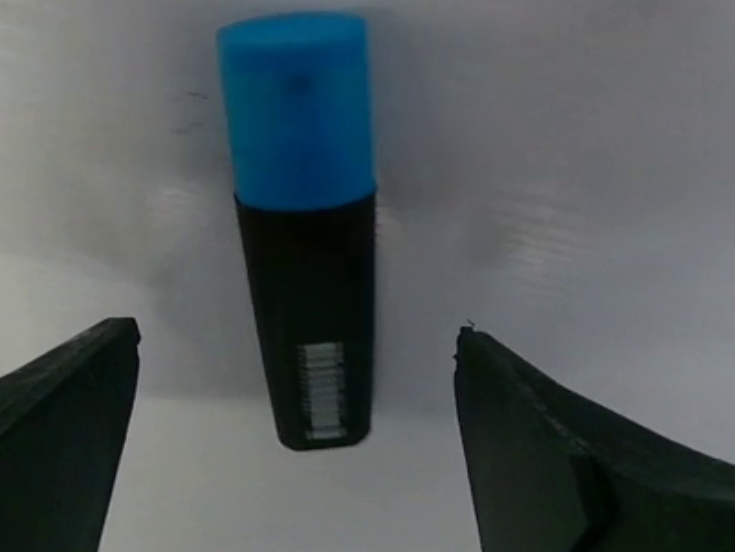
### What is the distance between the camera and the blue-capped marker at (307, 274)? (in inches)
Looks like 5.7 inches.

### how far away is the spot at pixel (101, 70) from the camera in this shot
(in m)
Estimated at 0.131 metres.

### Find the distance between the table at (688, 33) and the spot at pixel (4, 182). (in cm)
13.9 centimetres

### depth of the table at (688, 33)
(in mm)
Looks like 143 millimetres.

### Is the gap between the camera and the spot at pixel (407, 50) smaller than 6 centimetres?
No.

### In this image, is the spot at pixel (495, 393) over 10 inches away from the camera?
No.

